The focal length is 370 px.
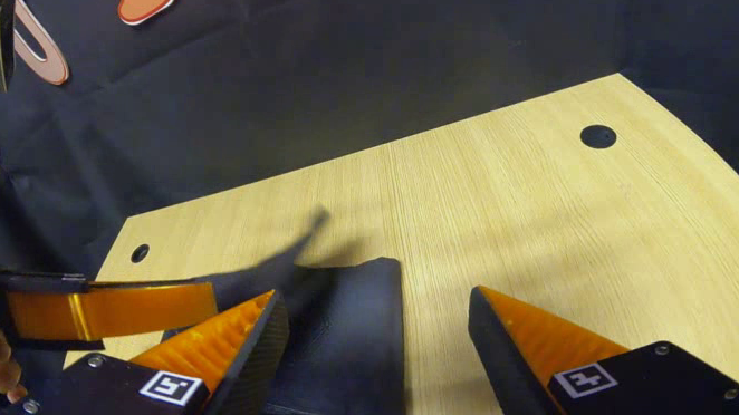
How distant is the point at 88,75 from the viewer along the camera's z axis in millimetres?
449

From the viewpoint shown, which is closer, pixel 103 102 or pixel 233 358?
pixel 233 358

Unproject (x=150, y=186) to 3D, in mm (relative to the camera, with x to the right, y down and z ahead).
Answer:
(-475, -31, 674)

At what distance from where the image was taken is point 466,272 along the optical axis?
361 mm

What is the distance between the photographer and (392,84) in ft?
1.589

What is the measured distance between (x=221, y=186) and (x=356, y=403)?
531 mm

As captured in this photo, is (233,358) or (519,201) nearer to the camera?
(233,358)

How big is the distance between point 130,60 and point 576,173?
26.73 inches

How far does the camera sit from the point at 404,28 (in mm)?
410

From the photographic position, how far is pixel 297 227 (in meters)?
0.505

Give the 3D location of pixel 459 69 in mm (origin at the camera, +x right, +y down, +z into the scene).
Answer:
(130, -218, 462)

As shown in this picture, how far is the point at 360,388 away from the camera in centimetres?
30.1

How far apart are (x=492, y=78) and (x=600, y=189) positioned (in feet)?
0.797

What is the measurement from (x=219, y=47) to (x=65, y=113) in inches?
16.55

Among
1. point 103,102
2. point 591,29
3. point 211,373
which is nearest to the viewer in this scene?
point 211,373

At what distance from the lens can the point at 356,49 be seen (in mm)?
437

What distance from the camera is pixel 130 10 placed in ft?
1.184

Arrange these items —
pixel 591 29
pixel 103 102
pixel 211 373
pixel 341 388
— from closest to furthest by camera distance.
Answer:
pixel 211 373 < pixel 341 388 < pixel 591 29 < pixel 103 102

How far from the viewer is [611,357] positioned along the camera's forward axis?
0.079 metres

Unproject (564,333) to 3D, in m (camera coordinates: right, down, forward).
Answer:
(0.068, 0.054, 0.107)

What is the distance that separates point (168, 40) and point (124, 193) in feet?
1.522

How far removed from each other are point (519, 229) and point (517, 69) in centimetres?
27.5

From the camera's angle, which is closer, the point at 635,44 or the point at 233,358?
the point at 233,358
